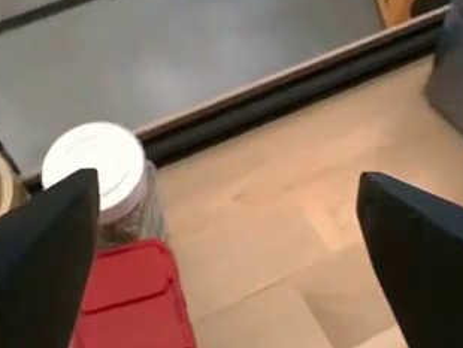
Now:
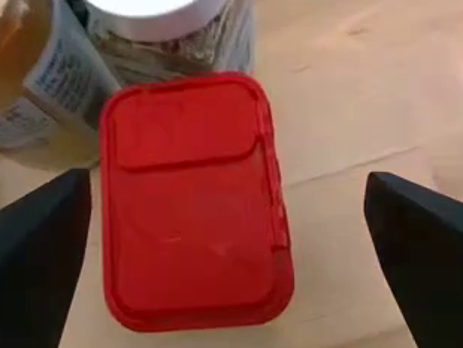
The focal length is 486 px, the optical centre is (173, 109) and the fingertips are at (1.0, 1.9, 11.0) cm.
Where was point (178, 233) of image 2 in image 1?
out of view
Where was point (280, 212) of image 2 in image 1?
[187, 327]
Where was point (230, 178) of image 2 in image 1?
[153, 308]
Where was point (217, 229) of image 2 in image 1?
[146, 344]
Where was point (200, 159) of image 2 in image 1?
[133, 298]
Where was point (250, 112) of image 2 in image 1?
[161, 263]
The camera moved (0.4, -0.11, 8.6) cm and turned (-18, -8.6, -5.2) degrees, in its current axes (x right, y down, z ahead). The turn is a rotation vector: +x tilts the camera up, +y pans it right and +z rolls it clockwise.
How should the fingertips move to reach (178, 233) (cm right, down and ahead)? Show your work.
In image 1: out of view, so can't triangulate
Estimated depth ≈ 12.3 cm
Right of the camera = (x - centre x) × depth / focal length = (178 - 173) × 12.3 / 486 = 0.1 cm
Down from the camera = (y - centre y) × depth / focal length = (233 - 109) × 12.3 / 486 = 3.1 cm
From the fingertips = (right, down, depth) - fingertips = (0.1, 3.1, 12.3) - (1.0, 1.9, 11.0) = (-0.9, 1.2, 1.3) cm
Between the fingers? maybe
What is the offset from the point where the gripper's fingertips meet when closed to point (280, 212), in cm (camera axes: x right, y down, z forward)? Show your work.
In image 1: (187, 327)
Lens distortion: small
Without the rotation = (187, 327) rotated by (18, 8.6, 5.2) degrees = (245, 166)
Disparity in y = 166 - 212 = -46 px
Pixels from centre = 166 - 109 = 57 px
Depth = (focal length × move down - pixels from centre × move ahead) / disparity = (486 × (-0.11) - 57 × 8.6) / (-46) = (-53.46 - 490.2) / (-46) = -543.66 / (-46) = 11.8 cm
Right of the camera = (x - centre x) × depth / focal length = (280 - 173) × 11.8 / 486 = 2.6 cm
Down from the camera = (y - centre y) × depth / focal length = (212 - 109) × 11.8 / 486 = 2.5 cm
From the fingertips = (right, down, depth) - fingertips = (2.6, 2.5, 11.8) - (1.0, 1.9, 11.0) = (1.6, 0.6, 0.8) cm
Between the fingers? maybe
